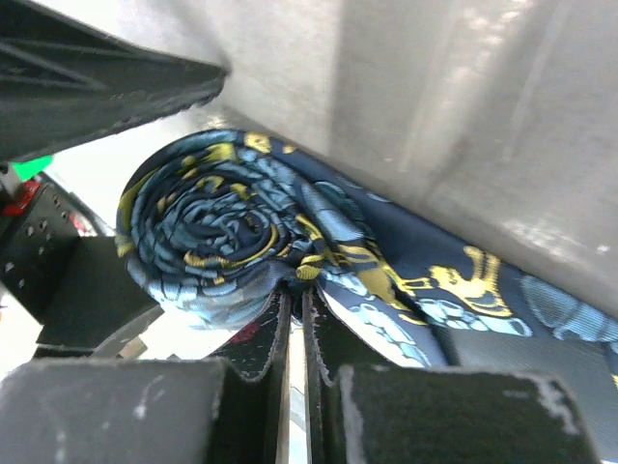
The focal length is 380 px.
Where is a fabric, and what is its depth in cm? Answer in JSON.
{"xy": [230, 213], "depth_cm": 13.9}
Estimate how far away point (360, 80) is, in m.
0.095
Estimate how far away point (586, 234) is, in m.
0.082
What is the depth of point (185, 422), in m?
0.031
